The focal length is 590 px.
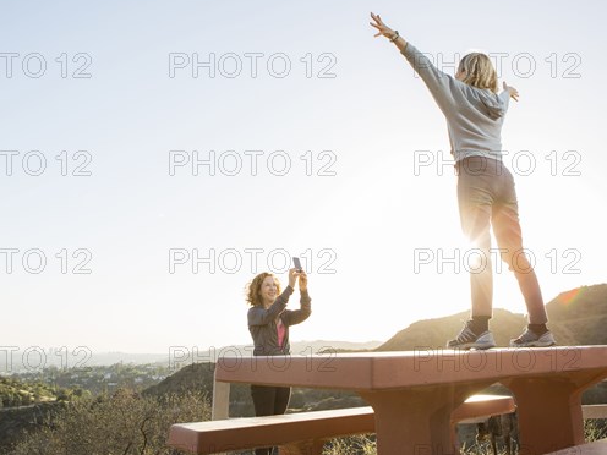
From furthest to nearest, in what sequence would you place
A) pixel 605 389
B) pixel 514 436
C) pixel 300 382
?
pixel 605 389, pixel 514 436, pixel 300 382

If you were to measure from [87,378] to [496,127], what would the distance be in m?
79.7

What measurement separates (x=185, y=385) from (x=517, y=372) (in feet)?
109

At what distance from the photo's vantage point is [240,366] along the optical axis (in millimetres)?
2171

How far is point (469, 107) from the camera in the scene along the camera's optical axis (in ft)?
9.83

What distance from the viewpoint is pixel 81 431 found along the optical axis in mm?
20595

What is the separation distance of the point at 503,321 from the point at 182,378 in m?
20.4

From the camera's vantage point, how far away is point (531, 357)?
2.17 metres

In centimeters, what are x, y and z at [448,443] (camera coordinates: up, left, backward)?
(-81, -54, -222)

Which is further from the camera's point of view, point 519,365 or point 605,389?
point 605,389

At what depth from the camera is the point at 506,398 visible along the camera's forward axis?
445 cm

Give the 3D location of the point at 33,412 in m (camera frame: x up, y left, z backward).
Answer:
(-13.89, 20.21, -43.54)

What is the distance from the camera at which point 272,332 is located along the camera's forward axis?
177 inches

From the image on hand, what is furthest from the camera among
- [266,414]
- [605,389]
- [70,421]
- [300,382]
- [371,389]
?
[605,389]

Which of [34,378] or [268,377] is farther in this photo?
[34,378]

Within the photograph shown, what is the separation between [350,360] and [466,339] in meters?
1.20

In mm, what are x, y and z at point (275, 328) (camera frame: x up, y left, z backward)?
(-781, 214, -4539)

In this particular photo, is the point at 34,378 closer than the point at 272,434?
No

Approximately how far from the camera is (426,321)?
38968mm

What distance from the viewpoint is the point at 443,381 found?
1793 millimetres

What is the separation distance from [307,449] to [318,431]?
0.42 feet

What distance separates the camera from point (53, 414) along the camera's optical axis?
35.5 metres

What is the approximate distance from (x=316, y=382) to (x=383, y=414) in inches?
23.2
